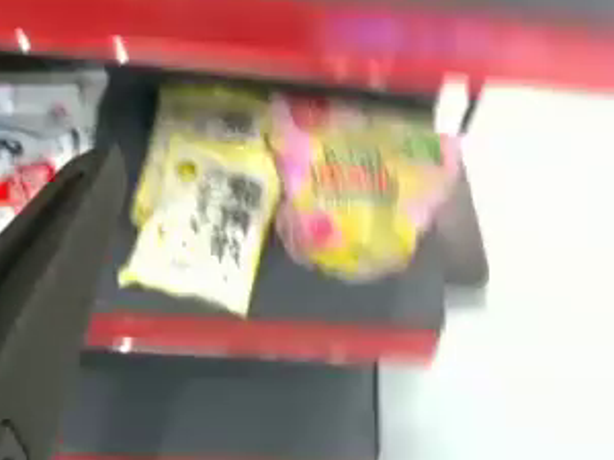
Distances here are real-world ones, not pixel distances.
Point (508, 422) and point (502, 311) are 21.3 centimetres apart.
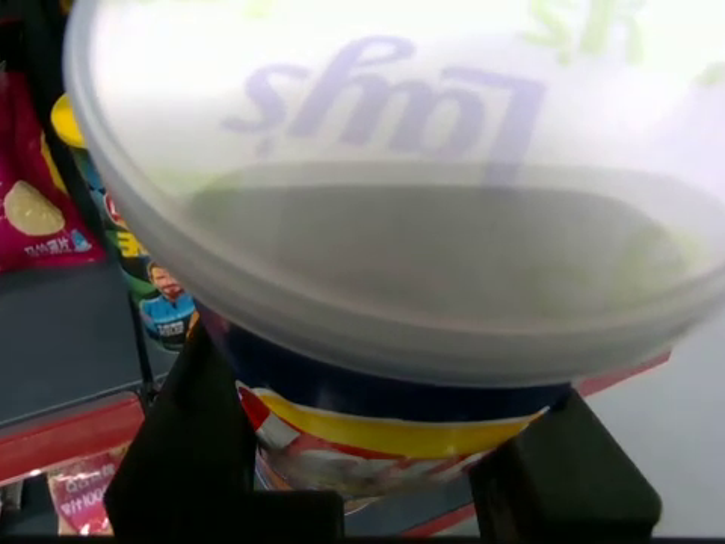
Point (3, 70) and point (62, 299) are 20.7 centimetres apart.
